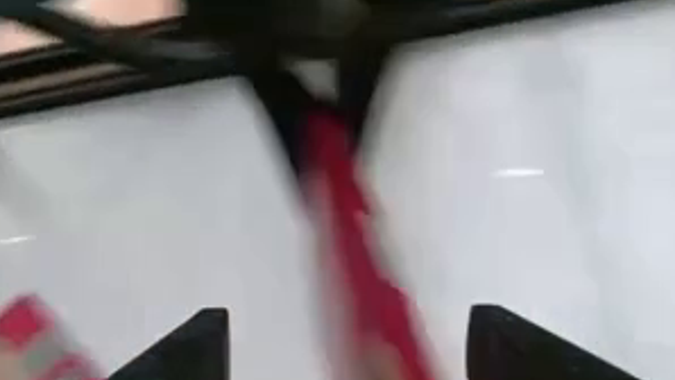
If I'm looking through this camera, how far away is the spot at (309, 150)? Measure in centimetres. 21.1 cm
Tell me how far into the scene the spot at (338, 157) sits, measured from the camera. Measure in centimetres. 20.7 cm
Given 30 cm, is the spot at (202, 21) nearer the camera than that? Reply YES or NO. YES
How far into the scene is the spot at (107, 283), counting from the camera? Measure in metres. 0.499 m
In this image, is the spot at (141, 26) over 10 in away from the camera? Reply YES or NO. YES
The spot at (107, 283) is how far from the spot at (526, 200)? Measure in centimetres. 28.5 cm
